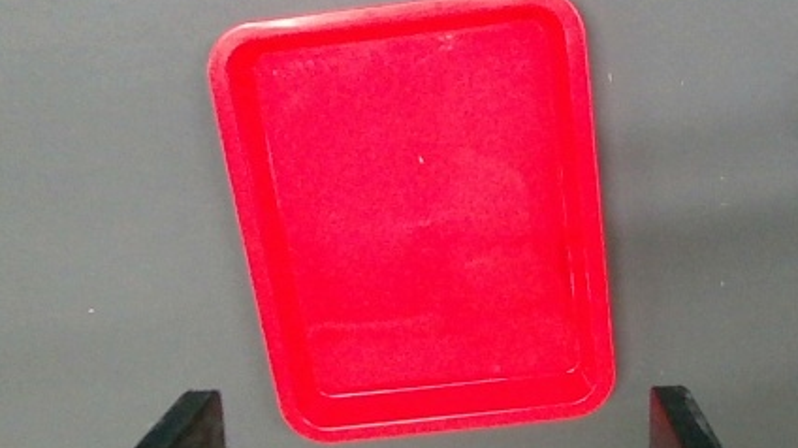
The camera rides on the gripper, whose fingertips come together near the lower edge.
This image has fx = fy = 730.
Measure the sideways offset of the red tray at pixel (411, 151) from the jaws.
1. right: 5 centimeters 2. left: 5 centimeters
2
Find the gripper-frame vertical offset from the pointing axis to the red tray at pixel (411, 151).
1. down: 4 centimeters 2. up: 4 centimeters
2
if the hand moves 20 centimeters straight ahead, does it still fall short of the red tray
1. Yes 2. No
1
